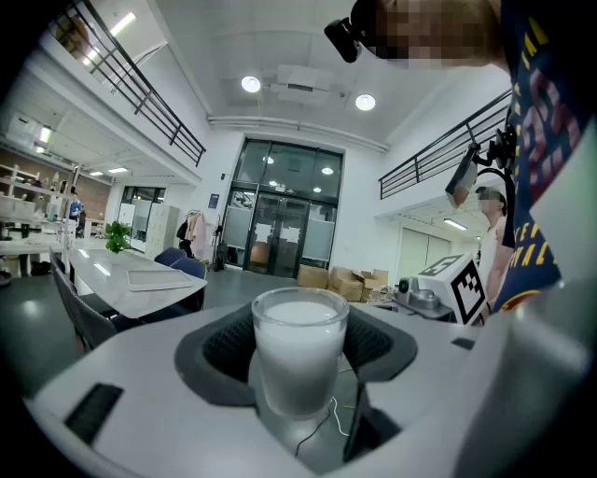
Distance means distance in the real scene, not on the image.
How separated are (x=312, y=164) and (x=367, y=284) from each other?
4.087 m

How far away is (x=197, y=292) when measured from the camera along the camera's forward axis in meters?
0.843

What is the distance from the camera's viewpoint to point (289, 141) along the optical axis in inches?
171.56

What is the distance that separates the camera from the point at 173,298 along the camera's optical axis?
0.539m

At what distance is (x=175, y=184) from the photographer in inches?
150.63

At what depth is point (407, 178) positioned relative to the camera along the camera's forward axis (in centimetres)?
308.0

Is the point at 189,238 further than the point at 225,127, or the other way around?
the point at 225,127

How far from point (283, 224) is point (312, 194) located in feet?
4.498

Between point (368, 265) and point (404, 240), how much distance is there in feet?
5.752

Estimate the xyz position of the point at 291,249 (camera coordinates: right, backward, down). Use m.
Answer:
(-0.190, -4.362, 0.423)

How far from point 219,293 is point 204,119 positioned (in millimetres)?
5393

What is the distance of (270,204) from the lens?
436.0cm

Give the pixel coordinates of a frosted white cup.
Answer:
(299, 360)

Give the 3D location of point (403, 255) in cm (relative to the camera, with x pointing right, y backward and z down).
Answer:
(381.7, -437.0, 69.3)

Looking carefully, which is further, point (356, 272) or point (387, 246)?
point (387, 246)

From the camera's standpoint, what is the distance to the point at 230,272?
373.8 centimetres

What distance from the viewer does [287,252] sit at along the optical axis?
14.273 feet

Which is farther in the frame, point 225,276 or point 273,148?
point 273,148
